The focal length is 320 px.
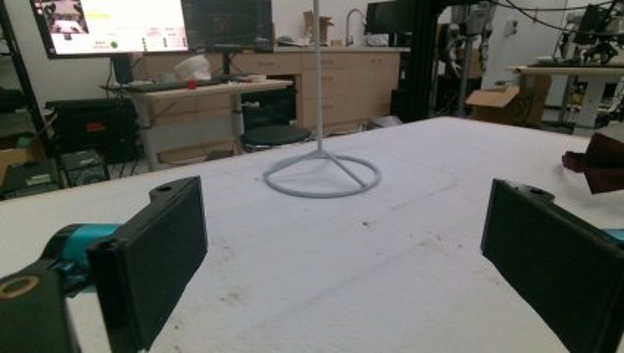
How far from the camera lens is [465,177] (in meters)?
0.37

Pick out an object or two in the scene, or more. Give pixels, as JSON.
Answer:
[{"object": "bow tie", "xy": [599, 162]}]

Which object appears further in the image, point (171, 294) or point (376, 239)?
point (376, 239)

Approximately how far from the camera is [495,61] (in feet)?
12.09

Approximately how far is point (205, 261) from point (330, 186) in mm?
166

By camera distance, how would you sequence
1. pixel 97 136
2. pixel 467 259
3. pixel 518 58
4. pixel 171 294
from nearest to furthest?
pixel 171 294 < pixel 467 259 < pixel 97 136 < pixel 518 58

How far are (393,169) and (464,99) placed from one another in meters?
3.42

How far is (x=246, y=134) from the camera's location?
141.1cm

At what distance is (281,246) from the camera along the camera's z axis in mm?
245

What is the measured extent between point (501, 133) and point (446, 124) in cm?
10.1

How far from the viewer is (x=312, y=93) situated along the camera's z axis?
3025 mm

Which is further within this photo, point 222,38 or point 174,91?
point 222,38

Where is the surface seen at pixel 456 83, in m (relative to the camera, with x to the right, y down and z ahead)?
(1.562, -1.011, 3.436)

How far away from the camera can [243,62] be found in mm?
2592

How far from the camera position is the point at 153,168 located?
5.842 ft

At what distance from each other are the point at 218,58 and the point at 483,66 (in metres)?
2.79

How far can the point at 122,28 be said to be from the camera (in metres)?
1.46

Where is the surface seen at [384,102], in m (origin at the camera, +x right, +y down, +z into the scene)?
(0.802, -0.824, 3.532)
